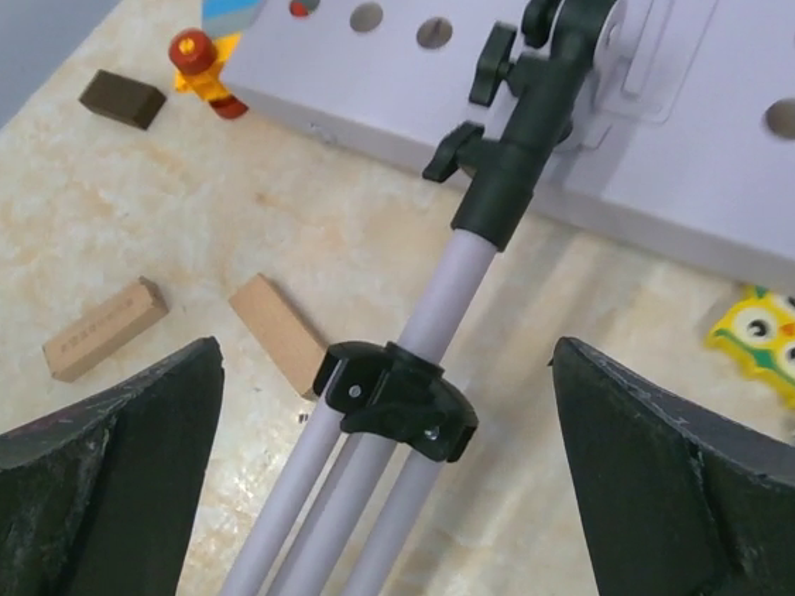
Seen from the camera, which direction should I sweep my arm to get from the yellow toy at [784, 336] over to the brown block at [110, 325]: right or left?
left
Which side border of the image, right or left, has more space between it and the yellow toy?
left
